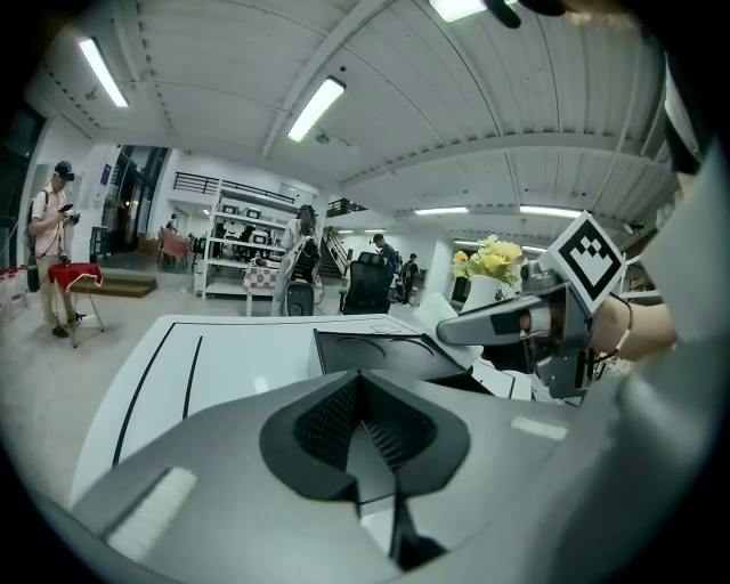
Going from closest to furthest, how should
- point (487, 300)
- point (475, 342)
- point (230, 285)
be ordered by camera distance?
point (475, 342) → point (487, 300) → point (230, 285)

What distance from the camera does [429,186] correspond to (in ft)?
10.38

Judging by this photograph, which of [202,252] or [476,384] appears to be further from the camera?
[202,252]

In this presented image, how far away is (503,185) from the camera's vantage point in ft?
7.33

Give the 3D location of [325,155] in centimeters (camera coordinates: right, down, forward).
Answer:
(-65.4, -252.2, 274.2)

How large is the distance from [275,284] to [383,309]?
1408 mm

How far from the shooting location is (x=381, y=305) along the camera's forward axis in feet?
7.61

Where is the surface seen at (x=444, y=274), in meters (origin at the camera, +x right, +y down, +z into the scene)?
(2.572, -0.447, 4.953)

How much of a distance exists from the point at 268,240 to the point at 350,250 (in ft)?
9.84

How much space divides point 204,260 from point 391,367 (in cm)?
315.7

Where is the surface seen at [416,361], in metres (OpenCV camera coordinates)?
(0.091, 0.116, 0.257)

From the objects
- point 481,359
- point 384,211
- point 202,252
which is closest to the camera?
point 481,359

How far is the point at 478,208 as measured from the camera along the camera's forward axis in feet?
10.84

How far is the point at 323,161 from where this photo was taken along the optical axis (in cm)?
295.7

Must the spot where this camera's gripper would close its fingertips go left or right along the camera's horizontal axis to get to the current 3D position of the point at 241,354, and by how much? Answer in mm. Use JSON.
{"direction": "left", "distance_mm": 230}

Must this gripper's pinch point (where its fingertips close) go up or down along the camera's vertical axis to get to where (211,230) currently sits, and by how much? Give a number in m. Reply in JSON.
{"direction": "up", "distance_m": 1.047}

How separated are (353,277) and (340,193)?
2.81 metres

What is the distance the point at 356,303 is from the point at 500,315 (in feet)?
7.10

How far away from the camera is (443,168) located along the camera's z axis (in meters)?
2.43

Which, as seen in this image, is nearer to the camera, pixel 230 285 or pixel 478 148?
pixel 478 148

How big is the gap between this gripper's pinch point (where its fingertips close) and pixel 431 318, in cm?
9.8

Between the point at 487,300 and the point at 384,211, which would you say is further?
the point at 384,211

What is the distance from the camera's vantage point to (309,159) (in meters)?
2.92

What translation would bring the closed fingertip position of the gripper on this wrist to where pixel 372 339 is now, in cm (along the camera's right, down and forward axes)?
(1.4, 4.0, 20.1)

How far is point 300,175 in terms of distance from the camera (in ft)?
10.85

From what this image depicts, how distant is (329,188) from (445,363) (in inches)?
171.55

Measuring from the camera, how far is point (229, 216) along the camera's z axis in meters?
2.31
